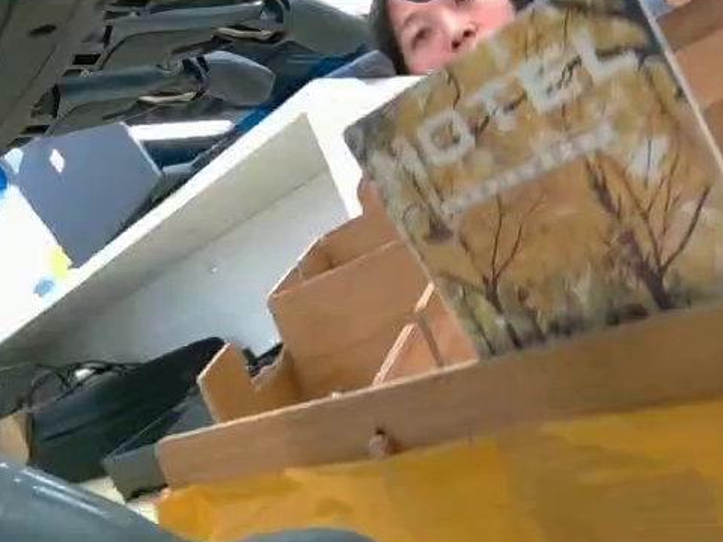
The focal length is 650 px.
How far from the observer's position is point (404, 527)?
0.488 ft

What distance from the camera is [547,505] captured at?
12.5 cm

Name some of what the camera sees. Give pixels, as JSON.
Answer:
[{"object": "card", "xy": [565, 187]}]

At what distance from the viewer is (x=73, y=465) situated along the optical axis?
76.3 cm

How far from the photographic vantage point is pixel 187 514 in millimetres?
200

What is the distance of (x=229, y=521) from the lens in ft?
0.627

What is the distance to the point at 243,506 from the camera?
187 millimetres

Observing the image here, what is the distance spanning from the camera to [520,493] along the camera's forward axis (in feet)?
0.420

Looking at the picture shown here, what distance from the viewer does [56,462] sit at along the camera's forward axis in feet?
2.584
